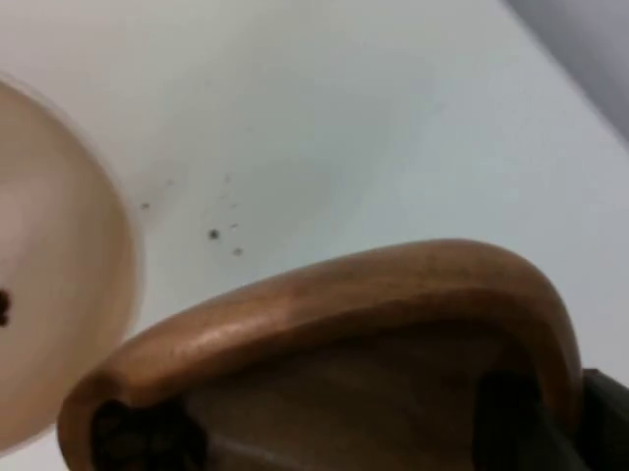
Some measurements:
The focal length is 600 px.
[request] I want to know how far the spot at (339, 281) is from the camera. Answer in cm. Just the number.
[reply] 9.7
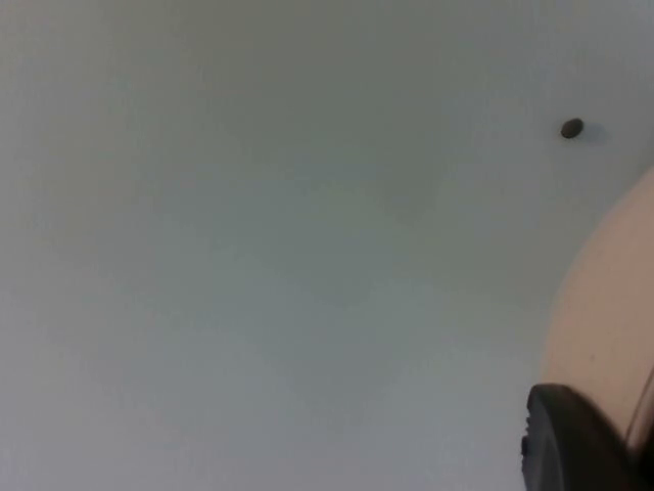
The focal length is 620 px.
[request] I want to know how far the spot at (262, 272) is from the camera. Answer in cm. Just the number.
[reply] 26.8
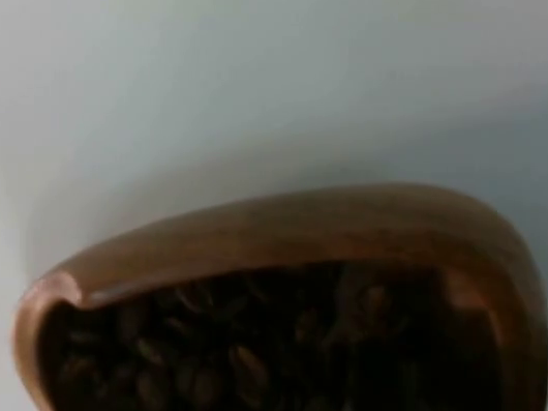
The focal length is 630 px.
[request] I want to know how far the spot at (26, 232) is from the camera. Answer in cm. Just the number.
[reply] 13.0
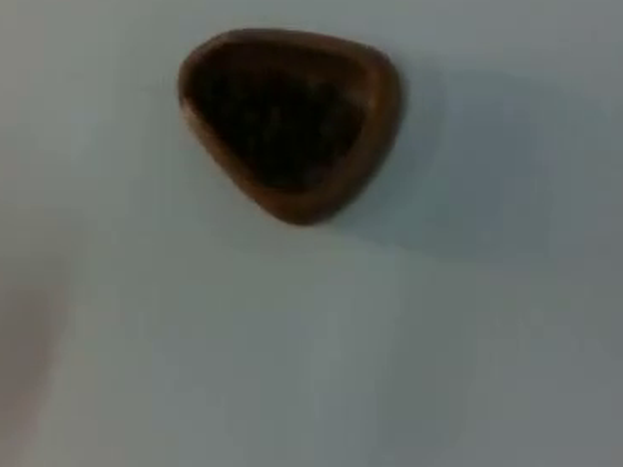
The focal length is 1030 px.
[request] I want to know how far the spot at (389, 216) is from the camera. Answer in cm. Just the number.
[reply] 40.6
